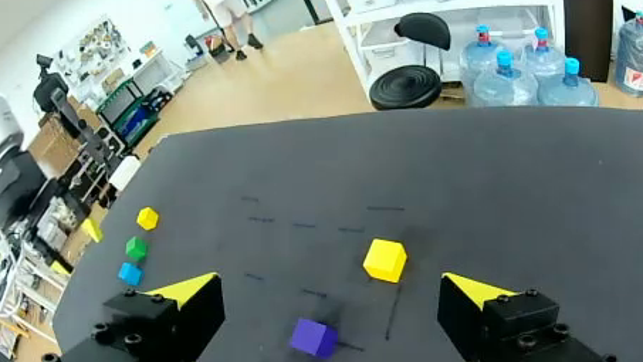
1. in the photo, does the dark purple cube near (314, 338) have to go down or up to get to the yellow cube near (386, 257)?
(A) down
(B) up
B
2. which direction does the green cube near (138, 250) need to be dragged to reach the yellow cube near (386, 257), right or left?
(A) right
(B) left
A
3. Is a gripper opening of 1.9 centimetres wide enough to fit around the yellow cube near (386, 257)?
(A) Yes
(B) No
B
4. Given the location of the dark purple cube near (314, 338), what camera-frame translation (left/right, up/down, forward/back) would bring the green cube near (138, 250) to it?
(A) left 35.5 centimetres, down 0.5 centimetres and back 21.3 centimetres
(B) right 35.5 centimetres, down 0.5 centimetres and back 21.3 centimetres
B
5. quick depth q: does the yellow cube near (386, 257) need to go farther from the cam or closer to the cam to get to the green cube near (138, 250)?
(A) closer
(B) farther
B
